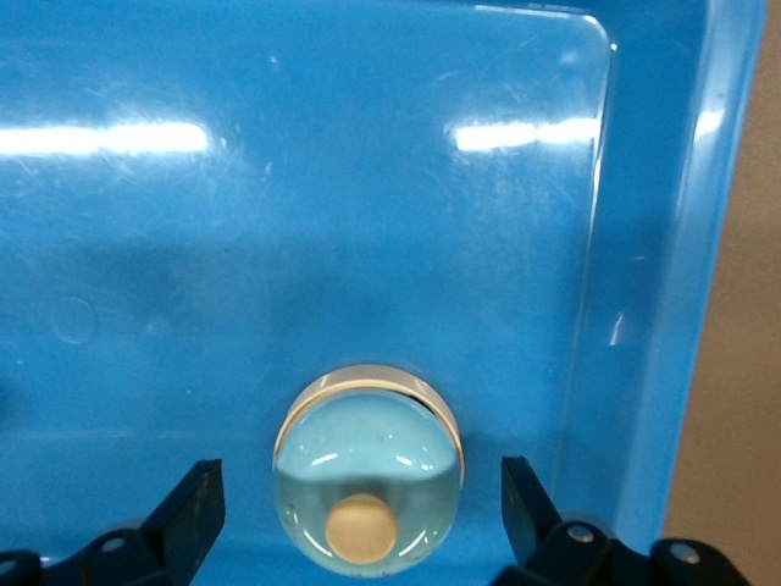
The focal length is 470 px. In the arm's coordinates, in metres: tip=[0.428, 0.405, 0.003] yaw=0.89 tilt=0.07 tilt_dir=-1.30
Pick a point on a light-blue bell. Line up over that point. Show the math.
Light-blue bell: at (367, 440)
Where the gripper would land: (362, 466)
Error right in the image: about 0.005 m
Error up in the image: about 0.024 m
Image right, in the arm's axes = (cos(yaw), sin(yaw)) = (cos(0.89), sin(0.89)) = (0.629, 0.777)
Image up, in the arm's axes = (-sin(yaw), cos(yaw)) = (-0.777, 0.629)
Move = error right * image right + error up * image up = 0.005 * (0.629, 0.777) + 0.024 * (-0.777, 0.629) = (-0.016, 0.019) m
Goal = tip + move = (0.428, 0.405) + (-0.016, 0.019) = (0.412, 0.424) m
Distance to move = sqrt((-0.016)^2 + 0.019^2) = 0.025 m
Lined up before moving (within 0.02 m)? 0.025 >= 0.02, so no
